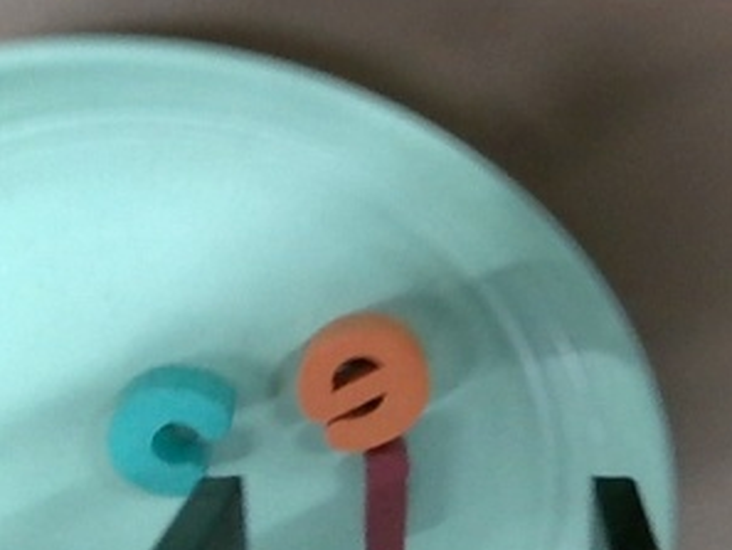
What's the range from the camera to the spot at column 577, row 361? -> Around 18.0 cm.
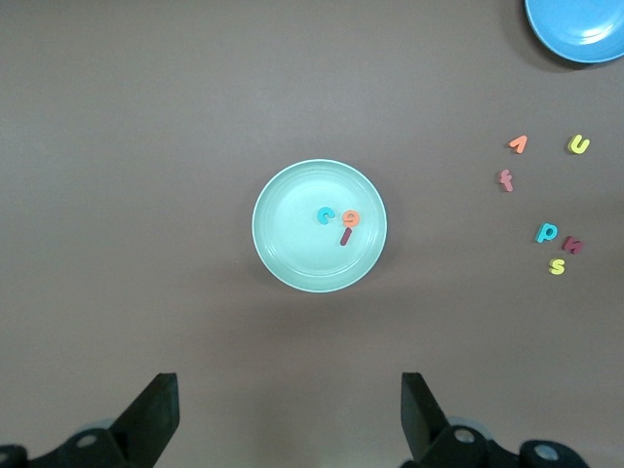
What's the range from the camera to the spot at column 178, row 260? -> Around 58.6 cm.
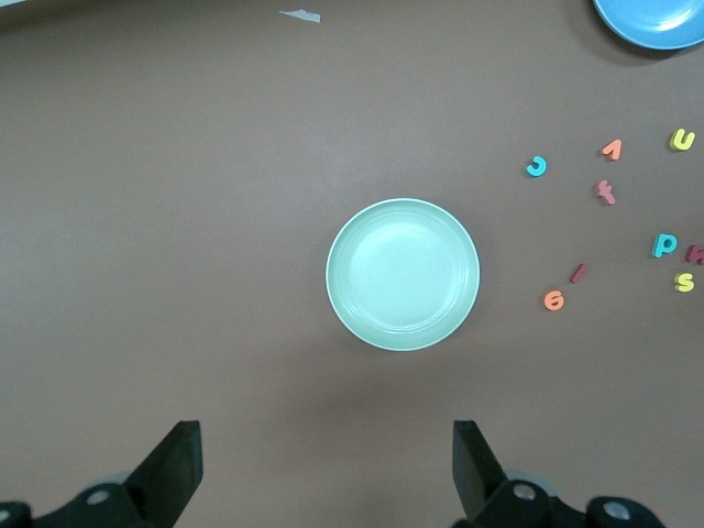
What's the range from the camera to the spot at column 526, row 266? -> Around 56.8 cm.
